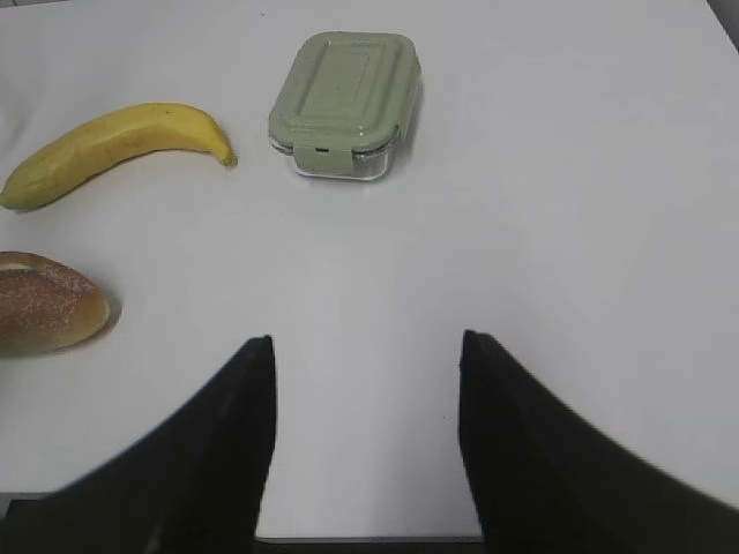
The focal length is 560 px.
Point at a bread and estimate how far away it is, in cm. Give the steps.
Location: (46, 302)
Edges: (58, 263), (58, 351)
Span in the image = 351 - 263 = 88 px
Real span ≈ 5.9 cm
Depth = focal length × real span / span in the image = 560 × 5.9 / 88 = 37.5 cm
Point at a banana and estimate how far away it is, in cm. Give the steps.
Location: (117, 143)
Edges: (13, 172), (221, 127)
Span in the image = √((221 - 13)² + (172 - 127)²) = 213 px
Real span ≈ 17.1 cm
Depth = focal length × real span / span in the image = 560 × 17.1 / 213 = 45.0 cm
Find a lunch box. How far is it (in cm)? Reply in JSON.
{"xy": [344, 104], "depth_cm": 43.8}
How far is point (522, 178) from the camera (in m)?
0.45
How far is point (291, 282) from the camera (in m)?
0.42
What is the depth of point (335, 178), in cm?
45.5
